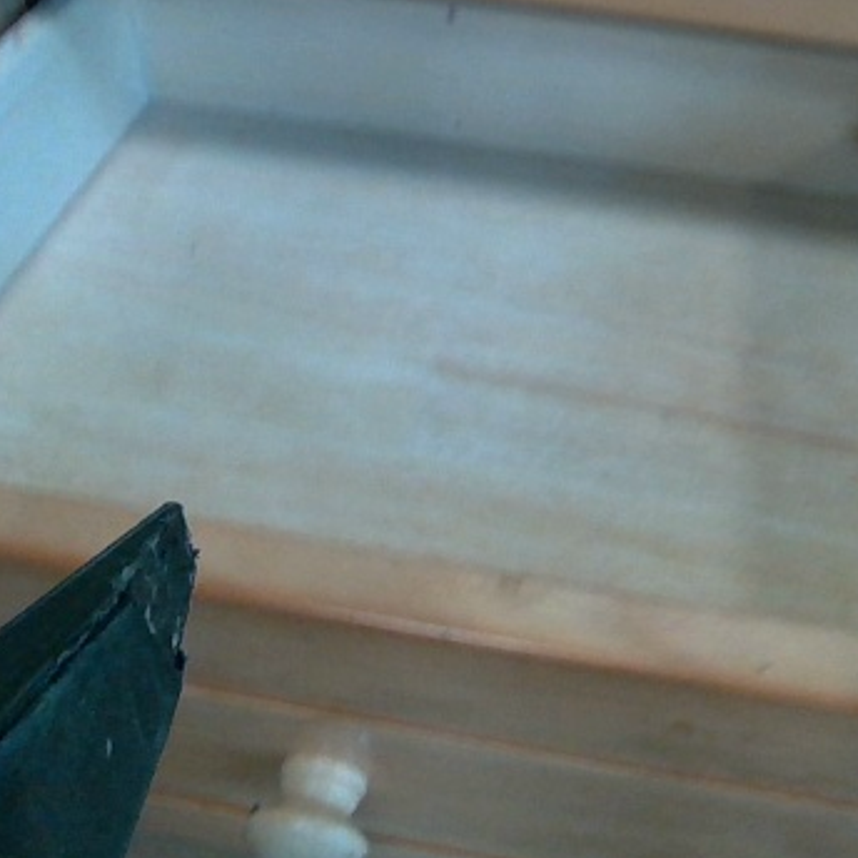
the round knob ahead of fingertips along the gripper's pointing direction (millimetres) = 41
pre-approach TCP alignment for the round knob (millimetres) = left 48; down 122
